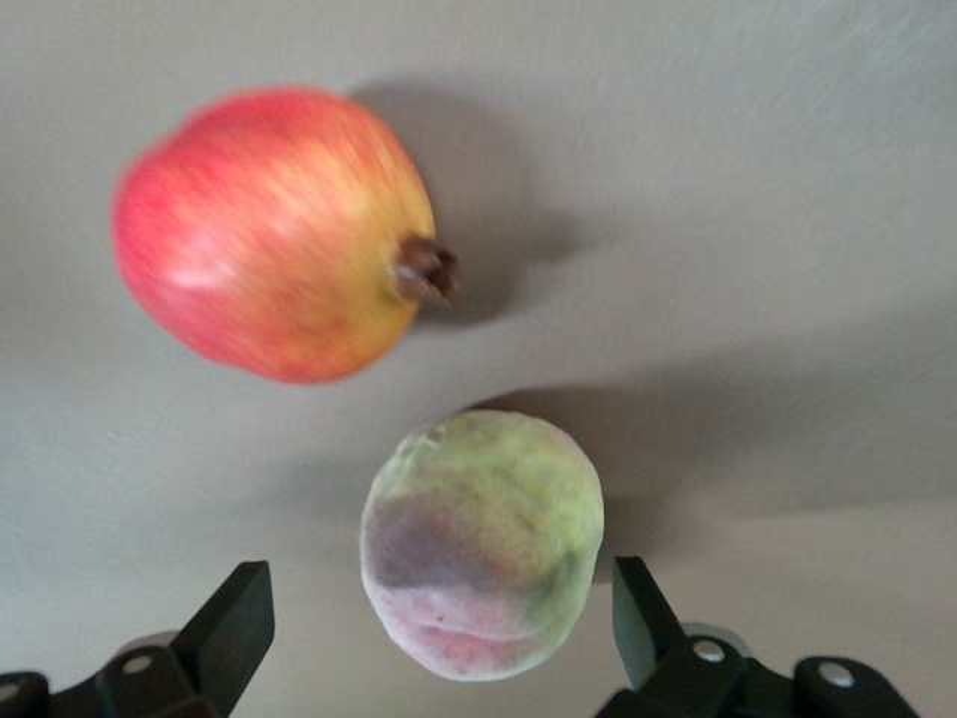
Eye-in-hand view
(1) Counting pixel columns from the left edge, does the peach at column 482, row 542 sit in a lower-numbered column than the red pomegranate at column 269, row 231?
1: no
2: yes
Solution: 1
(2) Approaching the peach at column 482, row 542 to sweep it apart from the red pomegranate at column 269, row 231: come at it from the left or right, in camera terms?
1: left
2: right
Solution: 1
